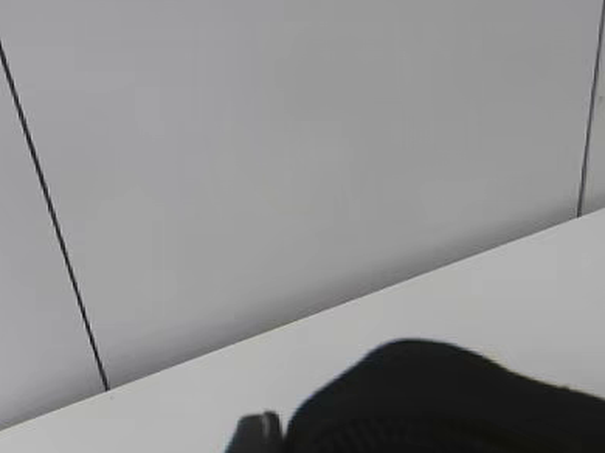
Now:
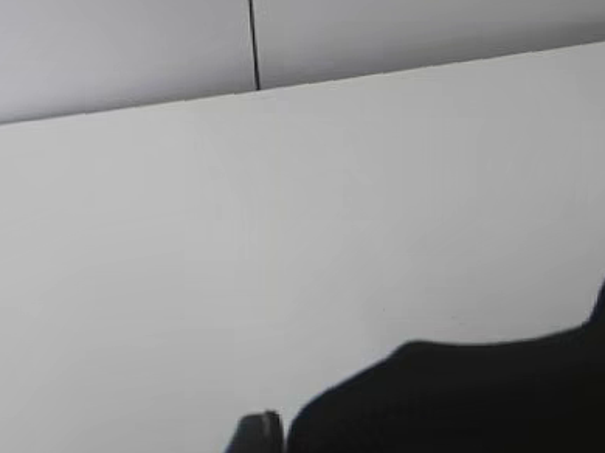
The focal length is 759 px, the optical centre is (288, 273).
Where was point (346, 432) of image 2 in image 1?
on the gripper
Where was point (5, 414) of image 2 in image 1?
out of view
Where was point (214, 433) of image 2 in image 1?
out of view
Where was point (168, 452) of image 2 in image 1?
out of view
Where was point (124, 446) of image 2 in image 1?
out of view
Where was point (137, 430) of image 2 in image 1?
out of view
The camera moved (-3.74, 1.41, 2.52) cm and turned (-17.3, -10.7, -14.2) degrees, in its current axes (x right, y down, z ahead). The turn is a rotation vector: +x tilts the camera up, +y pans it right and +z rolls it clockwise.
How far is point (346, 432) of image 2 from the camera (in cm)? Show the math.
Match in image 1: it moves with the camera, so can't triangulate
Depth ≈ 9.9 cm
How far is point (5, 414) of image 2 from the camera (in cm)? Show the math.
Match in image 1: out of view, so can't triangulate
Depth ≈ 31.3 cm
